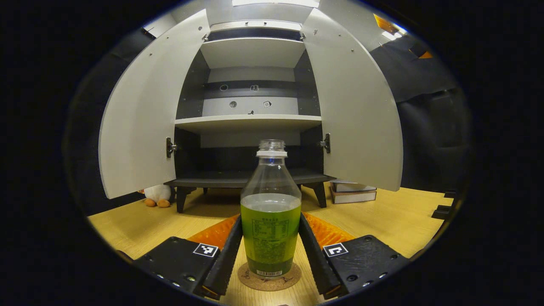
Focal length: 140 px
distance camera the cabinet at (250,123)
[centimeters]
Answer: 40.6 cm
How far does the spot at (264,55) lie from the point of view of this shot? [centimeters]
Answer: 49.9 cm
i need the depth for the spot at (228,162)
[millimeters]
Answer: 591 mm
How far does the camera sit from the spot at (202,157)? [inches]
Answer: 22.2 in
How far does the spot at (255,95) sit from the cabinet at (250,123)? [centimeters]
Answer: 29.9 cm
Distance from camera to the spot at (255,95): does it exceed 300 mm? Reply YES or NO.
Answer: YES
